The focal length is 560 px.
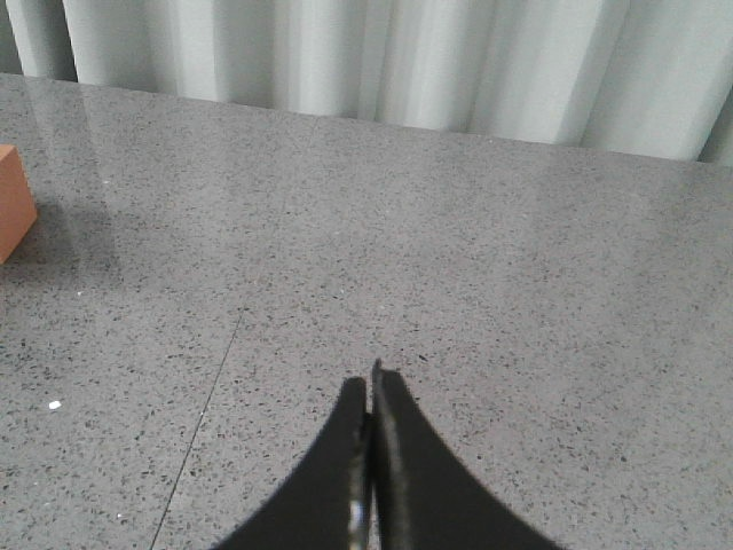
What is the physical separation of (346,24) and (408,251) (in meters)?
0.282

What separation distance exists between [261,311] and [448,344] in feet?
0.418

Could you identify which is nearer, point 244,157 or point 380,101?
point 244,157

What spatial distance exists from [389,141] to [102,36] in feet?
1.100

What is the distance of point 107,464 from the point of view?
28.4 cm

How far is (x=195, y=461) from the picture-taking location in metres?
0.290

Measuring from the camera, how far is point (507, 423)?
329 millimetres

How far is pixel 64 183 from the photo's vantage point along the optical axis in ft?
1.576

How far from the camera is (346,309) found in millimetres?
392

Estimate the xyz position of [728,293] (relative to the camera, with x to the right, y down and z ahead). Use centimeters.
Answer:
(29.1, 2.6, 45.3)

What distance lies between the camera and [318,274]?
419 millimetres

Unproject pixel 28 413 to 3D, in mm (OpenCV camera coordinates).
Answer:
(-178, 80, 303)

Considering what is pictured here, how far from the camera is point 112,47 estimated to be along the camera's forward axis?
634mm

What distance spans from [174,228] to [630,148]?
0.528m

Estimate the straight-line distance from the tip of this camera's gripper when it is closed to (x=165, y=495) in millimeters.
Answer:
203

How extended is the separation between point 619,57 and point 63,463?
25.23 inches

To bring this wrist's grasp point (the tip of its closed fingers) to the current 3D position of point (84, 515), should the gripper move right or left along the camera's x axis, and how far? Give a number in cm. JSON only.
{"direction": "left", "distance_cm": 13.2}

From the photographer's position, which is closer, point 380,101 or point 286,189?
point 286,189

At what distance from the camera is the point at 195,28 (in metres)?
0.601

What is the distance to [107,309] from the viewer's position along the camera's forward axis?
1.209 feet

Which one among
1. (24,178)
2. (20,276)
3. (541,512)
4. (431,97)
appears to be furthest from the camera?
(431,97)

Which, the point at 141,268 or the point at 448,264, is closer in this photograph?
the point at 141,268

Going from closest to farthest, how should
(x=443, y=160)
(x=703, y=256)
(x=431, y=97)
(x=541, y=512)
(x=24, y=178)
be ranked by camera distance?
1. (x=541, y=512)
2. (x=24, y=178)
3. (x=703, y=256)
4. (x=443, y=160)
5. (x=431, y=97)

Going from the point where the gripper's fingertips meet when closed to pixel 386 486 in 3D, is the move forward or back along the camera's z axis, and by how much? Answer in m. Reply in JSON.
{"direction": "back", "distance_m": 0.033}

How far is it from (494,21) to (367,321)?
401mm

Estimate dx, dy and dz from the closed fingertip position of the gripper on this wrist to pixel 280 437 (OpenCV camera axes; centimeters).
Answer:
(-4.8, 6.3, 19.0)

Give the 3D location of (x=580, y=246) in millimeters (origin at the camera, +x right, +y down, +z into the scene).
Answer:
(186, -13, 486)
